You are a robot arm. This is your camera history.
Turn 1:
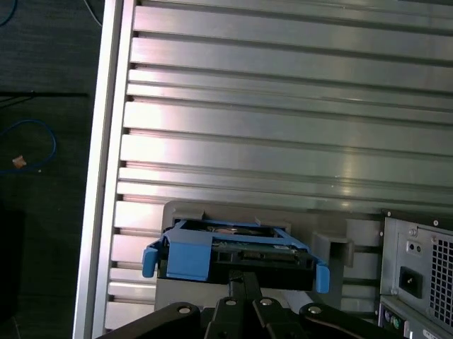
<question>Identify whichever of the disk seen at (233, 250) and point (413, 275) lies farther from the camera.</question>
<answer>Point (413, 275), I'd say.</answer>
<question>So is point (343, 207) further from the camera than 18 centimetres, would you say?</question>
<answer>yep</answer>
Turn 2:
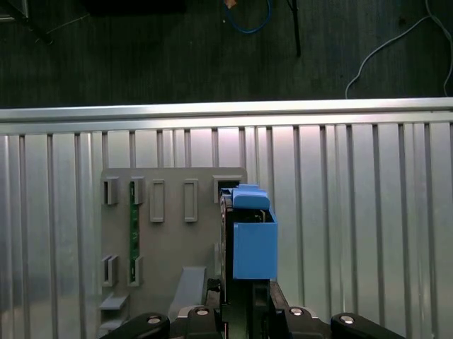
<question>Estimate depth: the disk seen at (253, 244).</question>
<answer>About 11.7 centimetres from the camera.</answer>
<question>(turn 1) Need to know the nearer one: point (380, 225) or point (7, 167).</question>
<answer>Point (380, 225) sits closer.</answer>
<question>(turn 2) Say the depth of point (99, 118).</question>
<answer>The camera is 39.8 centimetres from point (99, 118).</answer>
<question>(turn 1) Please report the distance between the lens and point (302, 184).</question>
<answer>It's roughly 33.8 centimetres from the lens.</answer>
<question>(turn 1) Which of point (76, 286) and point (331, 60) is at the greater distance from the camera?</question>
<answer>Point (76, 286) is the more distant one.</answer>
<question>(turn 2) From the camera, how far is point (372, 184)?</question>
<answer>I'd say 40.9 centimetres.</answer>
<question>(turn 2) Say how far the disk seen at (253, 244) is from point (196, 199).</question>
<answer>Roughly 27.6 centimetres.</answer>
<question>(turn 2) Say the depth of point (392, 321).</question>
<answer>40.5 centimetres from the camera.</answer>
